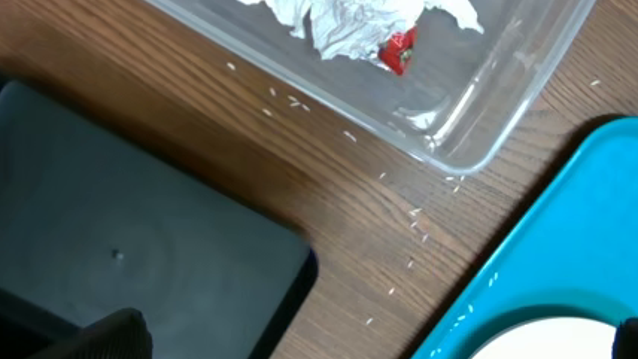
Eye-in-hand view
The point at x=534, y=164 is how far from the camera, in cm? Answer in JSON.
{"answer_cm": 35.3}
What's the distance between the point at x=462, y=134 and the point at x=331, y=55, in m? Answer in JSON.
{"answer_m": 0.115}
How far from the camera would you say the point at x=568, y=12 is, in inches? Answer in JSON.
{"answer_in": 9.4}
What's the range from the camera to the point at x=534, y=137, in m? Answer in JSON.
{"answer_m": 0.350}
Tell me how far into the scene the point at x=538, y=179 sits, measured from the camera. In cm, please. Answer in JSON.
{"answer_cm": 35.5}
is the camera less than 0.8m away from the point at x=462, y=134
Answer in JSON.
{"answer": true}
